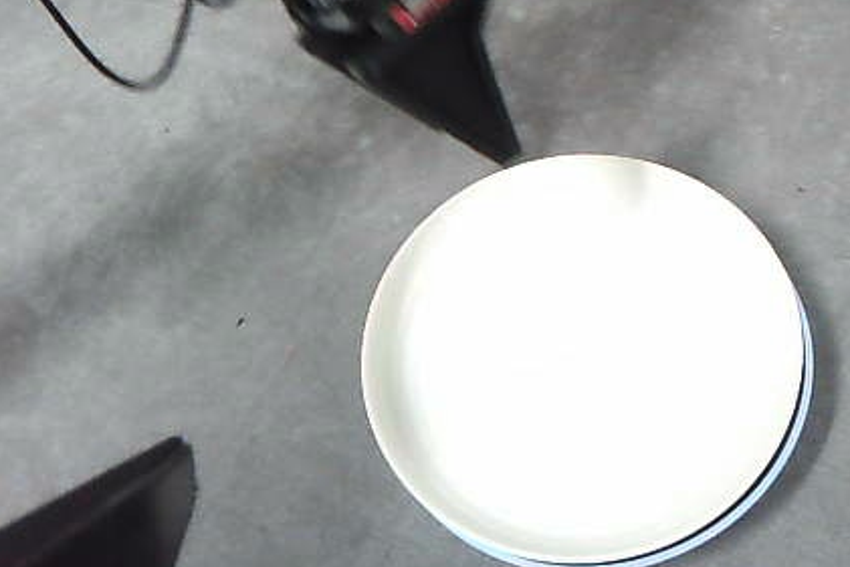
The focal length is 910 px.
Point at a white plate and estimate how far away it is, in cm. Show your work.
Pixel: (584, 329)
Edges: (362, 360), (802, 360)
Apparent span = 802 − 362 = 440 px
Actual span ≈ 20.4 cm
Distance = focal length × actual span / apparent span = 910 × 20.4 / 440 = 42.2 cm
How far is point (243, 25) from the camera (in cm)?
65.8
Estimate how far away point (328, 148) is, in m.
0.566
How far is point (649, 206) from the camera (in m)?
0.467
